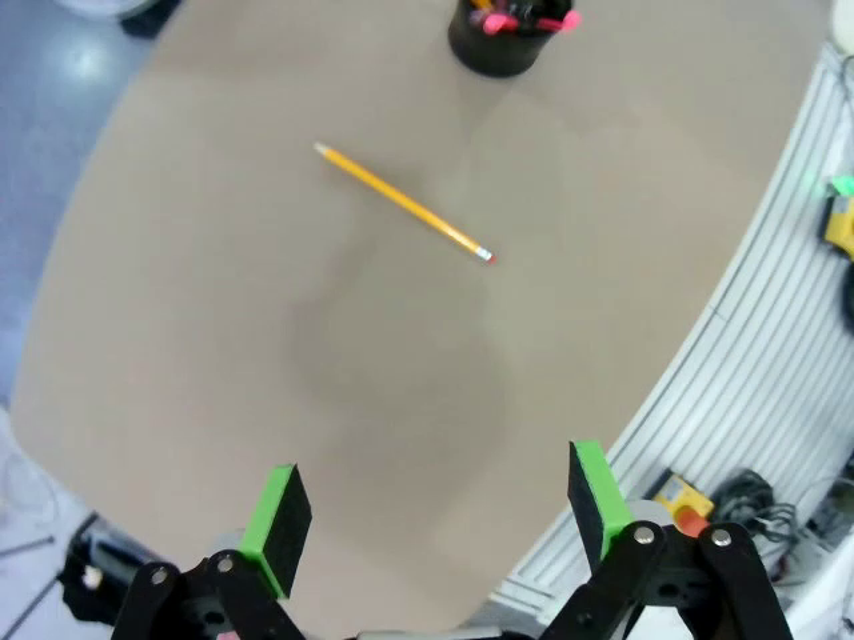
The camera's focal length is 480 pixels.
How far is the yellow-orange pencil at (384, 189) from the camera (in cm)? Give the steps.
Real size ≈ 18.5 cm
Opposite edges: (314, 144), (494, 259)
Size in the image = sqrt((494 - 314)^2 + (259 - 144)^2) = 214 px
Depth = focal length * real size / size in the image = 480 * 18.5 / 214 = 41.5 cm
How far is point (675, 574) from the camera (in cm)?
8.5
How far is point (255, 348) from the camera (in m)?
0.424
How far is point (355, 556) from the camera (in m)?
0.476
